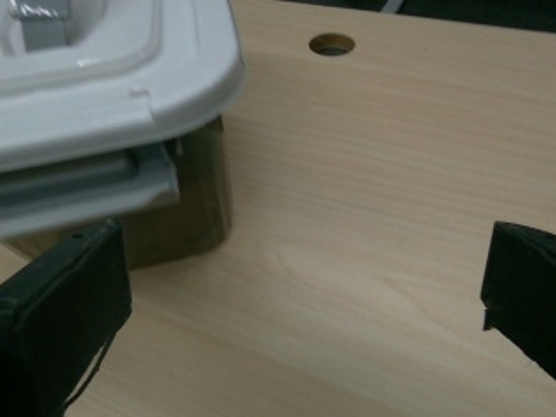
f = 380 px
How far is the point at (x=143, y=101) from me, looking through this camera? 0.140m.
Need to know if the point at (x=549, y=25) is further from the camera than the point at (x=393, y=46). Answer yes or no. Yes.
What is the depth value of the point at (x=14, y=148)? 0.134m.
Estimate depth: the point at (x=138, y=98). 0.142m.
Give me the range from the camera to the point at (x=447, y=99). 0.344m.
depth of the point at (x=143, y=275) 0.246m.
